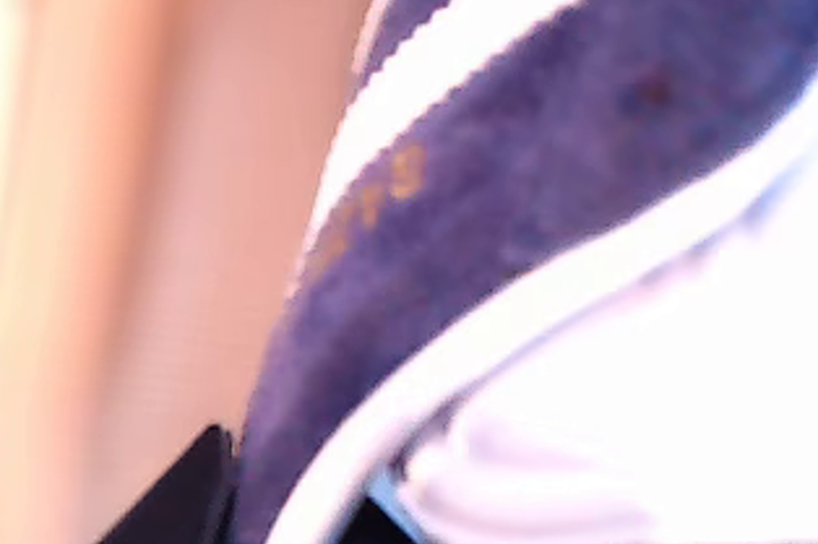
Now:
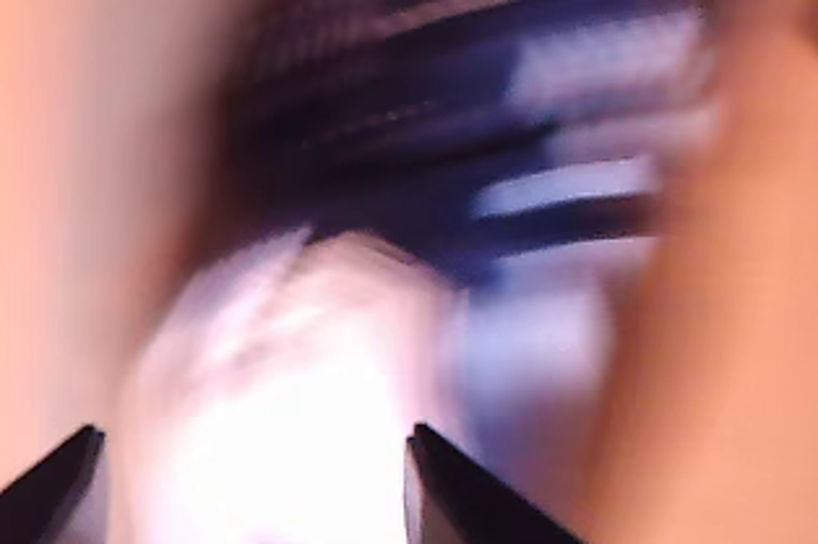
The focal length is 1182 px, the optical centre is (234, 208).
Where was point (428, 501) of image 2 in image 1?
on the gripper
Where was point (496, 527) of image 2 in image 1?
on the gripper
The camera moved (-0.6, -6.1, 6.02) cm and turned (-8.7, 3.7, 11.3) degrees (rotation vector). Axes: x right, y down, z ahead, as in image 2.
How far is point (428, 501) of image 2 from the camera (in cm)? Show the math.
In image 1: it moves with the camera, so can't triangulate
Estimated depth ≈ 11.5 cm
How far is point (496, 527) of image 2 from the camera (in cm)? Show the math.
In image 1: it moves with the camera, so can't triangulate
Estimated depth ≈ 10.5 cm
